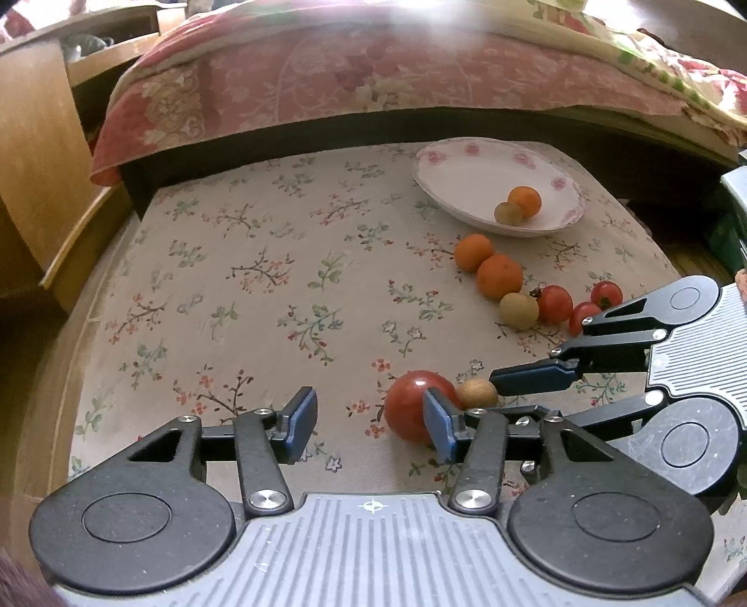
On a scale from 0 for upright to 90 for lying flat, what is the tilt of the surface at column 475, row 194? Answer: 87°
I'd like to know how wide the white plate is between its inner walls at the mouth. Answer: 17.3 cm
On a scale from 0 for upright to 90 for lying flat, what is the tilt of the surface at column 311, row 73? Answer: 18°
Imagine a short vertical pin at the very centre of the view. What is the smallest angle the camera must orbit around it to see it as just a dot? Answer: 40°
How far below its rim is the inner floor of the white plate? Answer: 2.8 cm
